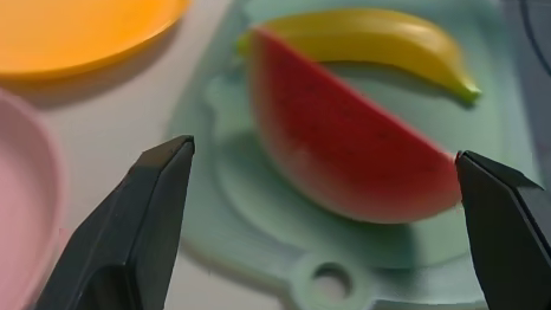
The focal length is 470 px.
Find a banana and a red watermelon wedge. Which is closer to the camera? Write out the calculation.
Banana: at (389, 38), depth ≈ 32.1 cm
Red watermelon wedge: at (345, 152), depth ≈ 22.2 cm
Compare the depths: 22.2 < 32.1
Closer: red watermelon wedge
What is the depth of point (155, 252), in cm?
9.5
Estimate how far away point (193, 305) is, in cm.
21.8
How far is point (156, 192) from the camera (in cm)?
9.7
